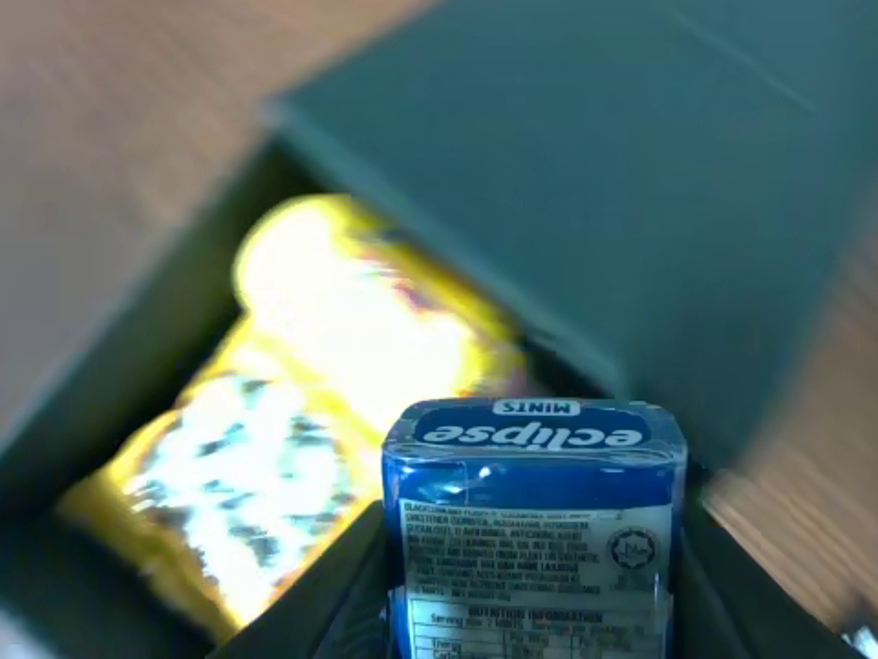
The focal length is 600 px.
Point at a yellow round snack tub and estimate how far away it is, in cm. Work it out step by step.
Position in the image: (236, 486)
Endpoints: (142, 574), (322, 394)
Apparent size = sqrt((322 - 142)^2 + (574 - 394)^2) = 255 px
Real size ≈ 10.2 cm
Distance from the camera = focal length * real size / apparent size = 600 * 10.2 / 255 = 24.0 cm
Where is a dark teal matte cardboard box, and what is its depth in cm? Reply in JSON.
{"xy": [622, 149], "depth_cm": 23.7}
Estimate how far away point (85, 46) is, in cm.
29.2
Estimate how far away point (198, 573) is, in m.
0.233
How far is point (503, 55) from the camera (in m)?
0.242
